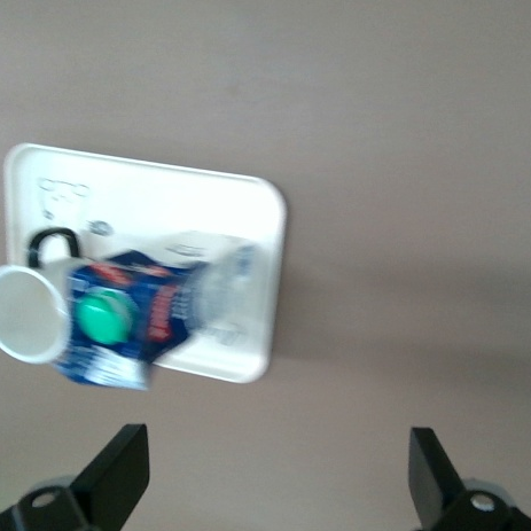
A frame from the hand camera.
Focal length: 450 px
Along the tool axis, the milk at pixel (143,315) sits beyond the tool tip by 12.4 cm.
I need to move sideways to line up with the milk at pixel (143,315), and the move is 9.6 cm left.
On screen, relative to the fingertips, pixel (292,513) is lower.
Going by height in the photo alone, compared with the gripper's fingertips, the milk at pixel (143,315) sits higher.
